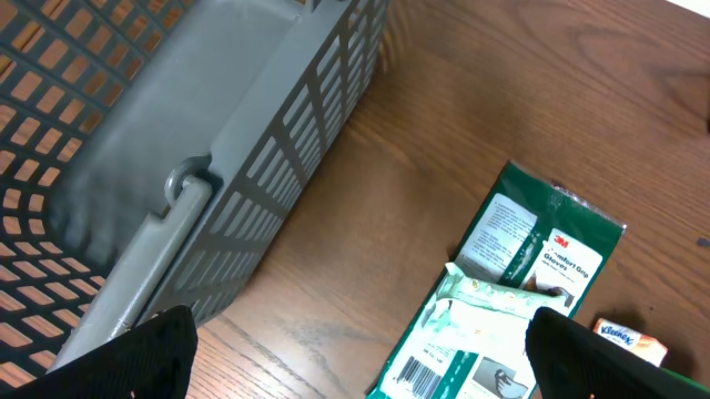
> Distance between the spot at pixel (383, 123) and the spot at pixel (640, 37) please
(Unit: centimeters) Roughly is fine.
approx 34 centimeters
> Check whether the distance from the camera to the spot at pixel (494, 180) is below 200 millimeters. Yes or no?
No
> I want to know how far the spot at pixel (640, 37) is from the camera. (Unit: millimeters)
It's about 443 millimeters away.
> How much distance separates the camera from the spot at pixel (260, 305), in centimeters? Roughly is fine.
39 centimeters from the camera.
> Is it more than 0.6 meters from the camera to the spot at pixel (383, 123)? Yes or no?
No
